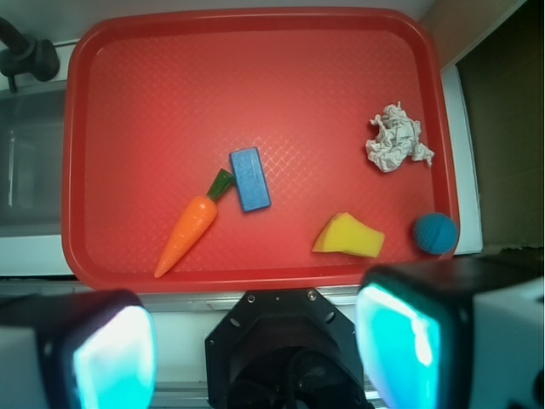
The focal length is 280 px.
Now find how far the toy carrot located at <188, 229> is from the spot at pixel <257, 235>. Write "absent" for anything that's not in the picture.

Approx. 7cm.

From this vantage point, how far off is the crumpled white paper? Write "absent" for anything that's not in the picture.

Approx. 29cm.

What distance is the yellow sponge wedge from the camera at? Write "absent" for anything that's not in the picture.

Approx. 28cm.

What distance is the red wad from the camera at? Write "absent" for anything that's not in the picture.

absent

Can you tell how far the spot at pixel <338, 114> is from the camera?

Approx. 31cm.

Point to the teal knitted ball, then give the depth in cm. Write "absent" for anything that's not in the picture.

<436, 233>, 28cm

